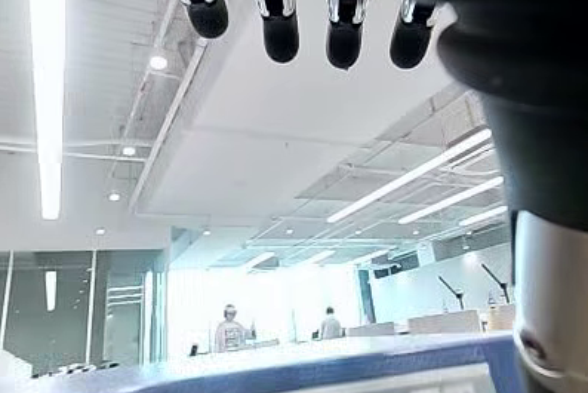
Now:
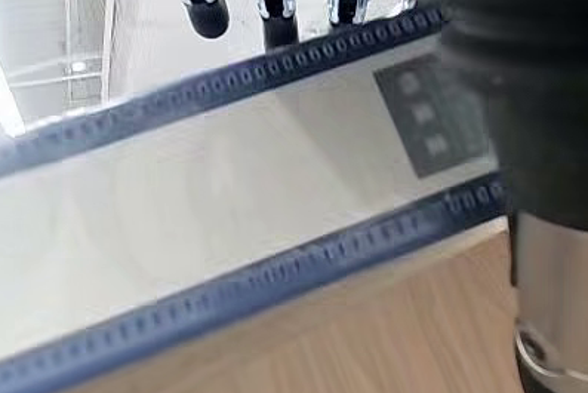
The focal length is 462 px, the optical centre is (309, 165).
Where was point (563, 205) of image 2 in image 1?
on the gripper
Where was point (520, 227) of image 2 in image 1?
on the gripper
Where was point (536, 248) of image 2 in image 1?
on the gripper
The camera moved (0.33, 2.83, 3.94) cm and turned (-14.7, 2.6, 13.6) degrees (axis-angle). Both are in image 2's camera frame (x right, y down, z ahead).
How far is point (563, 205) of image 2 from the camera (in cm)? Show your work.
Match in image 1: it moves with the camera, so can't triangulate
Depth ≈ 5.9 cm
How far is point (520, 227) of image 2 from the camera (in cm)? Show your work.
Match in image 1: it moves with the camera, so can't triangulate
Depth ≈ 6.7 cm
